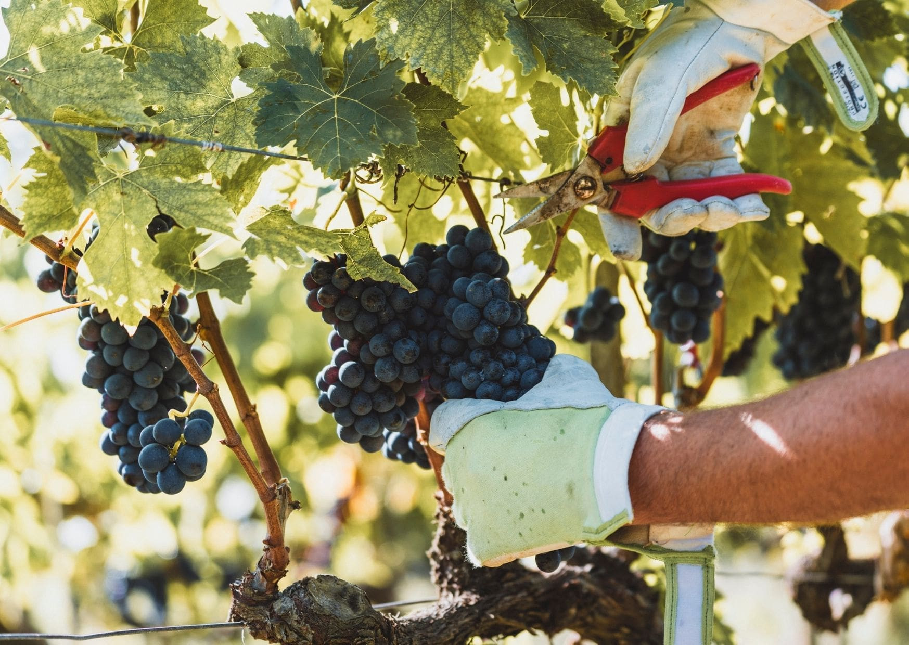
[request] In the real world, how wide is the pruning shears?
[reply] ~5.8 cm.
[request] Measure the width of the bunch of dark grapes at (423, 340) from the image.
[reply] ~13.7 cm.
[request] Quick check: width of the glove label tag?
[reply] ~3.0 cm.
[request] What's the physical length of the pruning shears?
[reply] ~18.8 cm.
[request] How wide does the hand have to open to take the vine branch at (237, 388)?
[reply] ~0.9 cm.
